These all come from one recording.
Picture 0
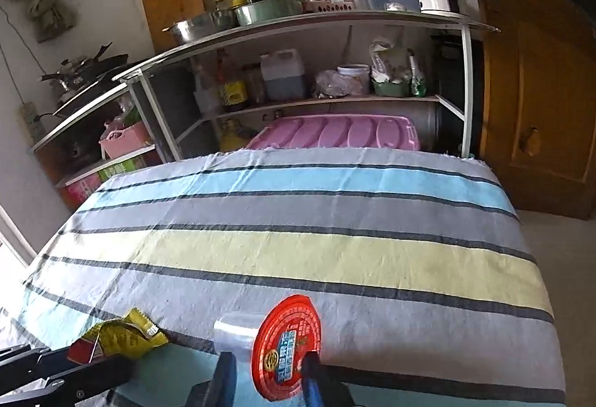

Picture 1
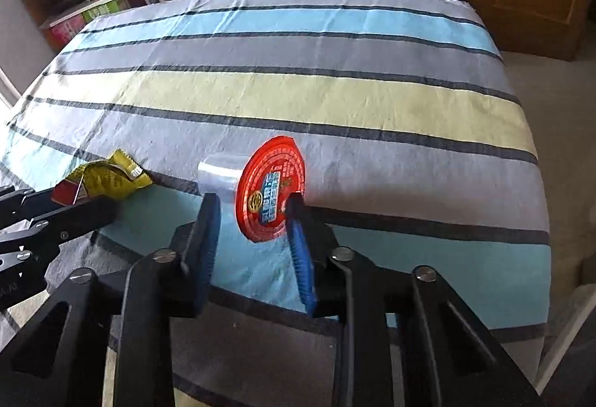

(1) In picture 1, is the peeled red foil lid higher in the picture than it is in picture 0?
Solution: Yes.
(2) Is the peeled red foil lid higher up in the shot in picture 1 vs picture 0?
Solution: Yes.
